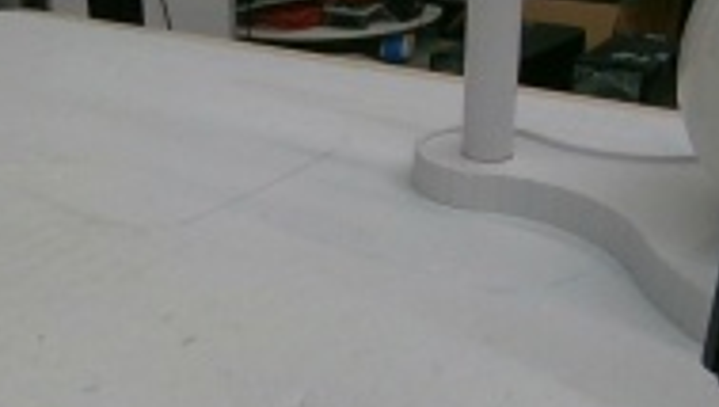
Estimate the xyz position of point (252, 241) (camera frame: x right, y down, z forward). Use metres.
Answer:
(-0.039, 0.013, 0.293)

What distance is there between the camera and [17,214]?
0.312 meters

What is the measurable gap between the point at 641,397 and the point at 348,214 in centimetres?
12.9

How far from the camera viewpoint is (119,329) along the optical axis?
0.785ft

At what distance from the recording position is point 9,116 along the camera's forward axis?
43.1cm

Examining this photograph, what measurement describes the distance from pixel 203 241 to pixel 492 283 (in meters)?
0.100

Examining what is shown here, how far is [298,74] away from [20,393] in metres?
0.327

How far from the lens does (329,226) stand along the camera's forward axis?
304 millimetres

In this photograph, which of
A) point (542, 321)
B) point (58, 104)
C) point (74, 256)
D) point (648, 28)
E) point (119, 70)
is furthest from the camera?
point (648, 28)

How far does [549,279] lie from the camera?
27.0 cm

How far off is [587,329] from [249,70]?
0.323 meters

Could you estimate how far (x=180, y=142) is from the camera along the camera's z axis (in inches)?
15.35

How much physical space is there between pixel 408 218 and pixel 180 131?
149 millimetres

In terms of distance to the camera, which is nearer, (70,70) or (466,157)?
(466,157)

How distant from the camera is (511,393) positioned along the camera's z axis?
0.215 m

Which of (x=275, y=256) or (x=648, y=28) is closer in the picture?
(x=275, y=256)

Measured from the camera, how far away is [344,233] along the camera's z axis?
30.0 centimetres

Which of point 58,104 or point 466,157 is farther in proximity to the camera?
point 58,104

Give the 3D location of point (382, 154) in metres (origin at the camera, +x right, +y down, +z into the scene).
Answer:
(0.009, -0.022, 0.373)

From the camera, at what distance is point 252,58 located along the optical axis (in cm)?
54.1

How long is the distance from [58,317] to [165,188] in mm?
102

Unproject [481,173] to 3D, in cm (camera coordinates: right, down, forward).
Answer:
(4.4, -1.2, 32.1)

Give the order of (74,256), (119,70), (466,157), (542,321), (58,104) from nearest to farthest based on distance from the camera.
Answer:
(542,321), (74,256), (466,157), (58,104), (119,70)
